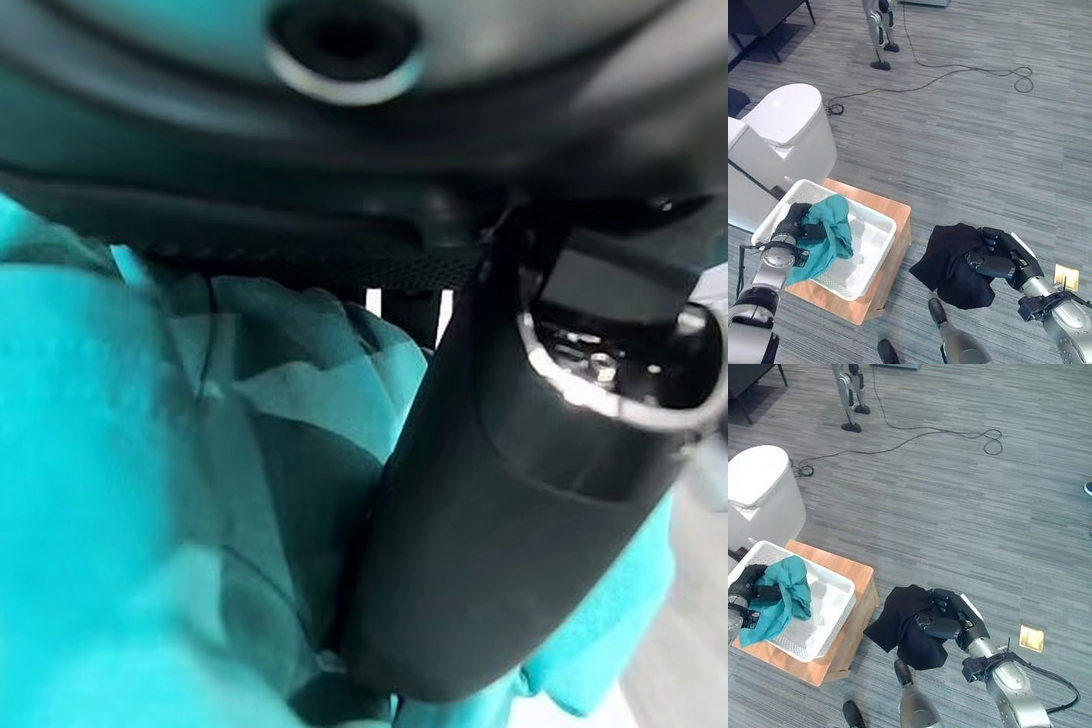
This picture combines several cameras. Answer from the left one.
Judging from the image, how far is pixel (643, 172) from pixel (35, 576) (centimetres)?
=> The distance is about 8.4 cm.
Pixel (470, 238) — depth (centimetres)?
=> Pixel (470, 238) sits about 6.8 cm away.
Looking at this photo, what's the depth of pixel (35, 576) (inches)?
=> The camera is 2.4 in from pixel (35, 576).
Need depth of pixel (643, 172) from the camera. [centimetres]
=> It's 5.5 cm away.
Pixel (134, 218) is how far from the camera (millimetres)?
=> Roughly 66 mm from the viewpoint.
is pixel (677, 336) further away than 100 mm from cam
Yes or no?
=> no
